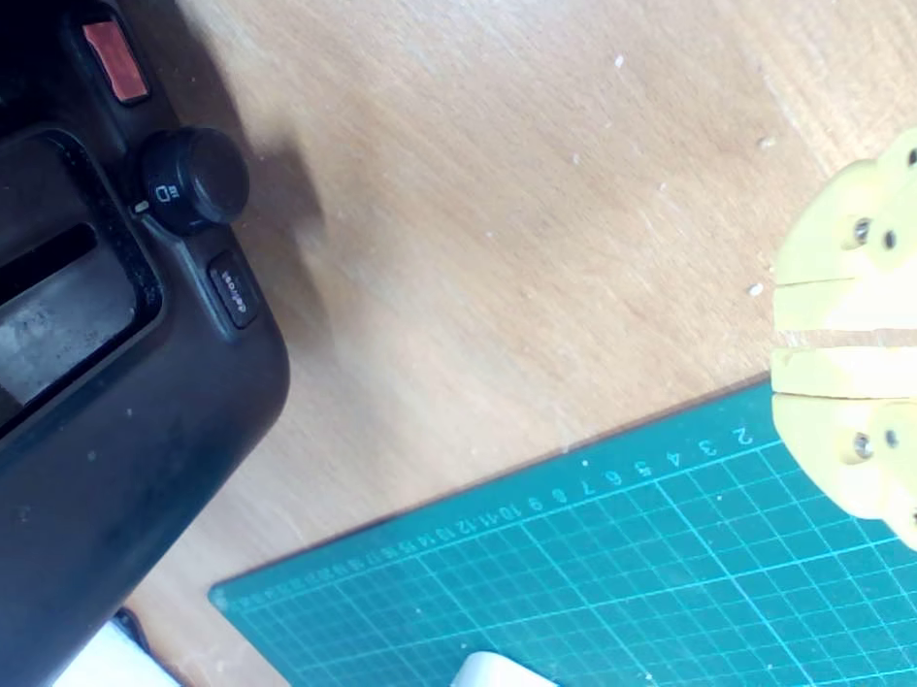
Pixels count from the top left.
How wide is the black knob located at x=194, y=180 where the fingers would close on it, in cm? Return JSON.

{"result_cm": 3.8}

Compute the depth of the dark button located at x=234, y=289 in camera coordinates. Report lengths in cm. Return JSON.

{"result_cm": 29.1}

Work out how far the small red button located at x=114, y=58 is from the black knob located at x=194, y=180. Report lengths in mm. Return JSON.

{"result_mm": 51}

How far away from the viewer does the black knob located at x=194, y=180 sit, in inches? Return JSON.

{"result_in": 9.9}

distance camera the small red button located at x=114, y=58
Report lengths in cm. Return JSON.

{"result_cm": 25.4}

